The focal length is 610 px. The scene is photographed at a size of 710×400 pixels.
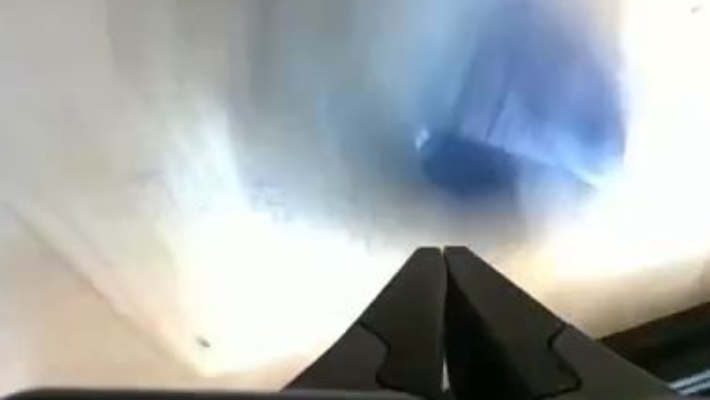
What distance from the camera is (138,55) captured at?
7.7 centimetres

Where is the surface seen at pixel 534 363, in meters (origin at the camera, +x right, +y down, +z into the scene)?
(0.019, 0.017, 0.065)

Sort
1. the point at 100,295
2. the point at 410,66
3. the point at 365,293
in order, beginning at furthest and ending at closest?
the point at 365,293
the point at 100,295
the point at 410,66

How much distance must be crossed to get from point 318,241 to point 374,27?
0.049 m

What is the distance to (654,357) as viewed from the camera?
0.627 ft

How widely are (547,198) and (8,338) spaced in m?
0.109

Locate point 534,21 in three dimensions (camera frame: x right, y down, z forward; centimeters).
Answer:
(2.7, -2.7, 8.8)

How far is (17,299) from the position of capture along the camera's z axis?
0.108 m

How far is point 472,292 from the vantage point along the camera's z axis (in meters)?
0.085

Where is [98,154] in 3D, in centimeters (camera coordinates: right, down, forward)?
(-3.6, -0.7, 8.8)

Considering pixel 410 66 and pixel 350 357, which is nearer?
pixel 350 357

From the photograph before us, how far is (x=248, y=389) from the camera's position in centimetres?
16.4

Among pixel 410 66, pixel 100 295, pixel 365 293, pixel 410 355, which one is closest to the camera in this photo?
pixel 410 355

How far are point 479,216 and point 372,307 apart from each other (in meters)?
0.052

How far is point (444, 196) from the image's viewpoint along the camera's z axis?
11.6 cm

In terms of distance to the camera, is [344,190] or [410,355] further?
[344,190]

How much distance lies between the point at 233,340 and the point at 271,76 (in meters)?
0.075

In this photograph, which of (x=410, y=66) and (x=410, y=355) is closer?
(x=410, y=355)

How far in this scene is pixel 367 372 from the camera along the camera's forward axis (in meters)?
0.063

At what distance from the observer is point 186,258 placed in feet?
0.366

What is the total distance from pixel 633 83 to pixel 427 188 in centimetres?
4.2

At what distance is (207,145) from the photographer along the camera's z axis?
9.1cm
